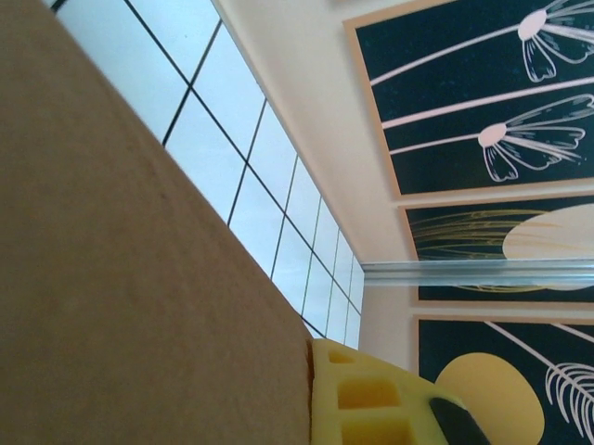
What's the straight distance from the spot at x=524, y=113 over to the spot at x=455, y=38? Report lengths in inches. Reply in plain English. 6 inches
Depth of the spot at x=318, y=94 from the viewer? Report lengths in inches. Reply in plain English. Roughly 18 inches.
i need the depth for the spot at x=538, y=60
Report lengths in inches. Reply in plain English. Its depth is about 15 inches.
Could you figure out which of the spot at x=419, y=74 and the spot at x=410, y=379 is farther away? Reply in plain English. The spot at x=419, y=74.
